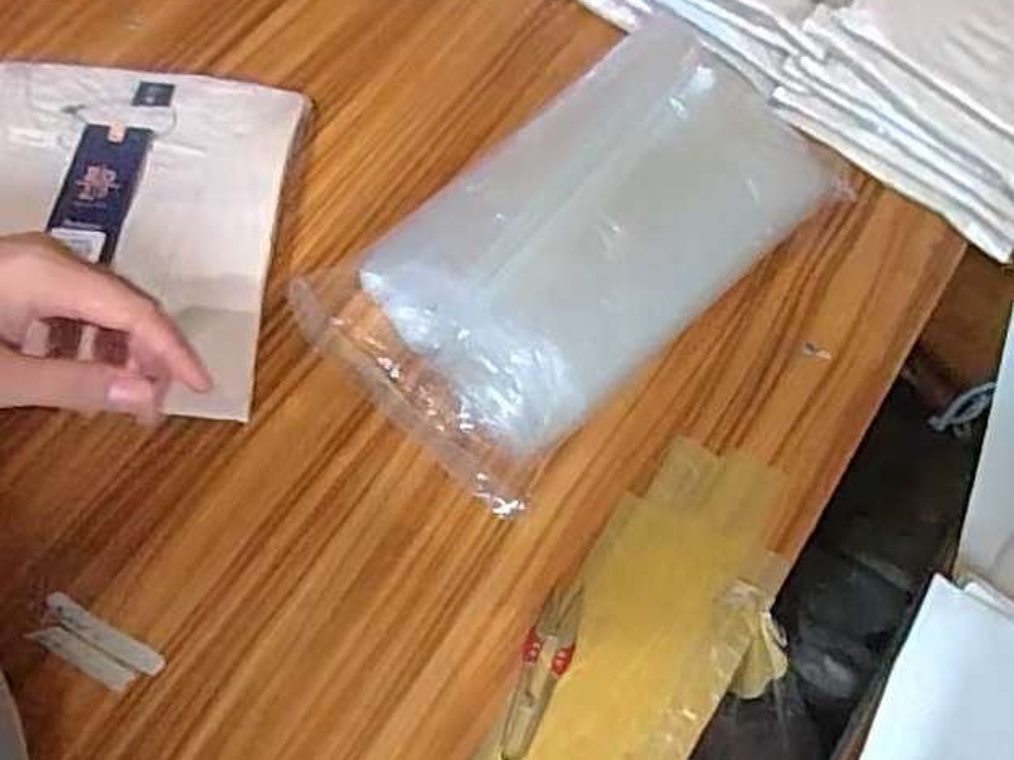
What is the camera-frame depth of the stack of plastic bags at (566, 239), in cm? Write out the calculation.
Opposite edges: (387, 418), (737, 70)
Physical span parallel to the image plane ≈ 31.3 cm
Span in the image = √((737 − 387)² + (418 − 70)²) = 494 px
Focal length ≈ 930 px
Depth = focal length × physical span / span in the image = 930 × 31.3 / 494 = 58.9 cm
